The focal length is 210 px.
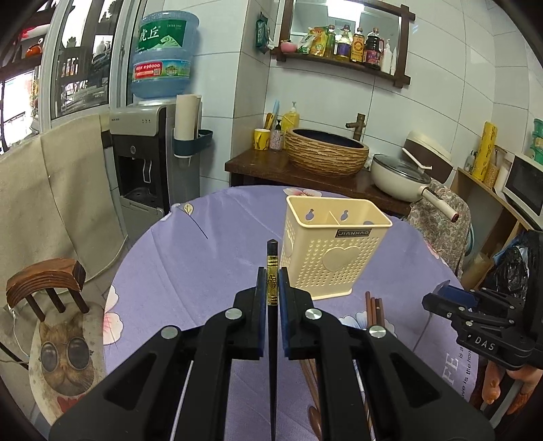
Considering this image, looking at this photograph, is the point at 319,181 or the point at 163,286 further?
the point at 319,181

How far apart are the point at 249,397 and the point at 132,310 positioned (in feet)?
0.687

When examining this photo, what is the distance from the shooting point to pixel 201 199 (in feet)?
1.734

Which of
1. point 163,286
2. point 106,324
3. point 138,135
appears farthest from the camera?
point 138,135

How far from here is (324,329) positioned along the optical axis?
6.4 cm

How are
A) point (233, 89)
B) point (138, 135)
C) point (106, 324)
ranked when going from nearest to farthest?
point (106, 324), point (138, 135), point (233, 89)

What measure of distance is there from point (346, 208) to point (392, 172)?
1.711 ft

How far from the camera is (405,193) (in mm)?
680

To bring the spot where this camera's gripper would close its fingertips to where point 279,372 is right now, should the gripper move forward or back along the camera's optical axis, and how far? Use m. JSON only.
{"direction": "forward", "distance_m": 0.081}

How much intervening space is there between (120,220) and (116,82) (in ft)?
2.228

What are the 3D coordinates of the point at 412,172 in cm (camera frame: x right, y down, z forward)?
(55.7, -18.7, 67.4)

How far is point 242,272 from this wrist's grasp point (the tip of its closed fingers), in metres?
0.232

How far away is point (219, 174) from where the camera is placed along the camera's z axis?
938 mm

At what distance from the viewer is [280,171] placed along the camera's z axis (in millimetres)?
803

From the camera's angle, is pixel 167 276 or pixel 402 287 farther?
pixel 402 287

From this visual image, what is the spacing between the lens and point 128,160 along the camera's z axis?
2.348 ft

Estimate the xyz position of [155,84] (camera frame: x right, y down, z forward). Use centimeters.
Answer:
(-42.8, -49.9, 56.0)

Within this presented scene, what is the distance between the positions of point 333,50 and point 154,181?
1.047 meters

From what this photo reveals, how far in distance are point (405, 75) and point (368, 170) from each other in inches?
24.07

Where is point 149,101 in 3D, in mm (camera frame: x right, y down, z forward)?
(-471, -456, 607)

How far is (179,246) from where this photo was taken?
377mm

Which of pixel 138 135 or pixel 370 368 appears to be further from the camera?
pixel 138 135

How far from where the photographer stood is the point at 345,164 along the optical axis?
0.754 metres

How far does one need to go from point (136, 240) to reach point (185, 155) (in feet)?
1.865

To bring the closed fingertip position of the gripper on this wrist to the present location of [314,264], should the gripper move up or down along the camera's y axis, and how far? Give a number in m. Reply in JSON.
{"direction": "down", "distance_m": 0.024}

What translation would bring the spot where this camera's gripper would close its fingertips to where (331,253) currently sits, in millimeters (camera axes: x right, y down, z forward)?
(77, 9, 127)

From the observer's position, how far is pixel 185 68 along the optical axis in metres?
0.602
